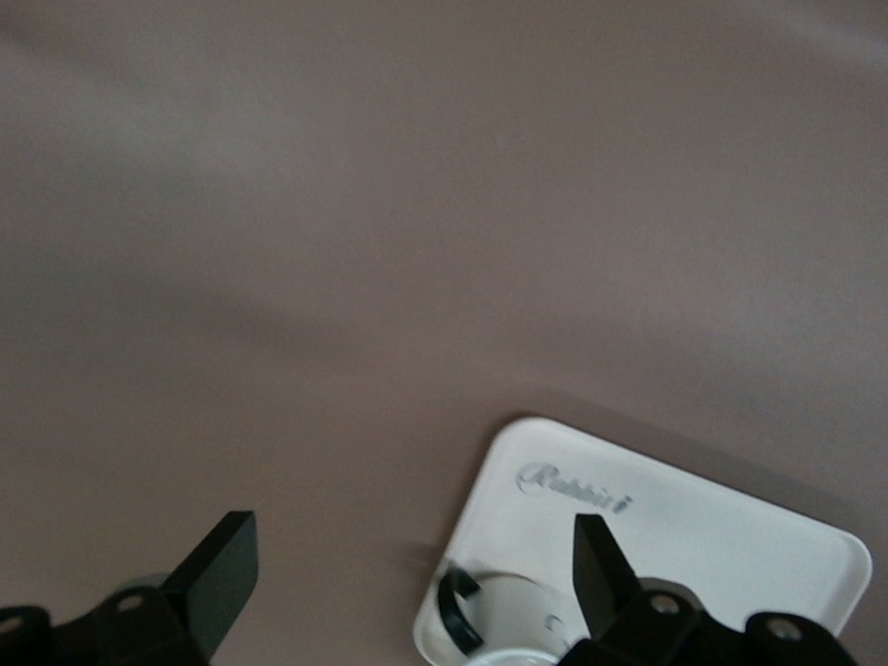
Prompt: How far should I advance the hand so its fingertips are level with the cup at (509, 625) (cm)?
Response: 18.1 cm

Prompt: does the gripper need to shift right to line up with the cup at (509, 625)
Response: yep

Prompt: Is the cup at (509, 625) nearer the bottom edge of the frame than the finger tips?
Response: yep

